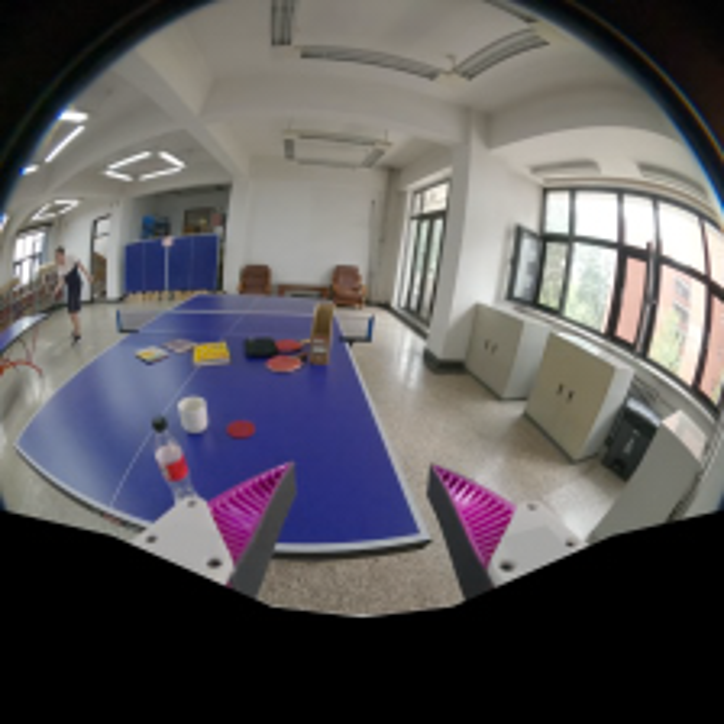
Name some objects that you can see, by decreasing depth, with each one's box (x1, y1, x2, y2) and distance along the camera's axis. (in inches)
1. brown armchair: [333, 265, 365, 307]; 251.8 in
2. brown armchair: [239, 265, 272, 294]; 237.5 in
3. blue folding partition: [126, 236, 220, 294]; 228.6 in
4. grey metal cabinet: [465, 304, 549, 398]; 111.8 in
5. grey metal cabinet: [527, 333, 634, 462]; 73.6 in
6. black pouch: [246, 336, 278, 359]; 56.0 in
7. brown cardboard box: [310, 301, 336, 365]; 54.4 in
8. red round coaster: [265, 356, 301, 372]; 50.6 in
9. yellow box: [194, 343, 229, 365]; 50.0 in
10. red round coaster: [226, 420, 255, 440]; 31.5 in
11. white cup: [178, 398, 207, 433]; 27.6 in
12. clear plastic bottle: [152, 417, 197, 501]; 16.0 in

